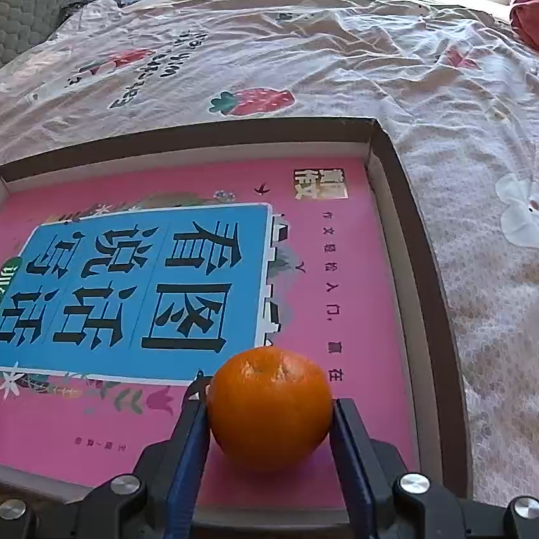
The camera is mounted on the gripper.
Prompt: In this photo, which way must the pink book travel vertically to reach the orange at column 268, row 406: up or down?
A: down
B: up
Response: A

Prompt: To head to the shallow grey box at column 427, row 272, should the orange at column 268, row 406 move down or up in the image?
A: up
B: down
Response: A

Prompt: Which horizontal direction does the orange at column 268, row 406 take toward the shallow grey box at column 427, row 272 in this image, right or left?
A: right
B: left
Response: A

